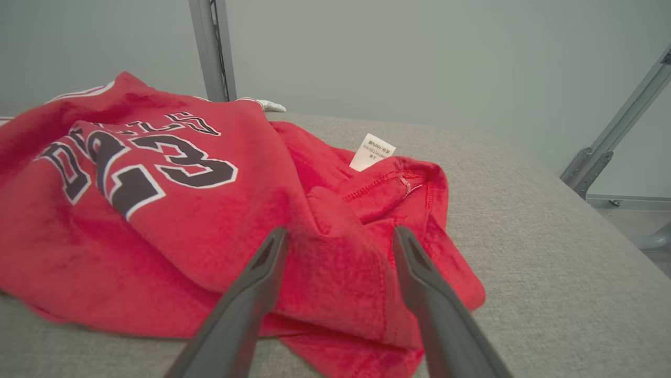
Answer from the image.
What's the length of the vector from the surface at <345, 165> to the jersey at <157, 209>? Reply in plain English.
It comes to 12.8 centimeters.
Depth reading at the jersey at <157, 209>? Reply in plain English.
12.0 centimeters or so.
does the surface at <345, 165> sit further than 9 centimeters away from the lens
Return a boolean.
true
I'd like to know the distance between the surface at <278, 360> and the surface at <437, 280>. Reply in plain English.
About 7.1 centimeters apart.
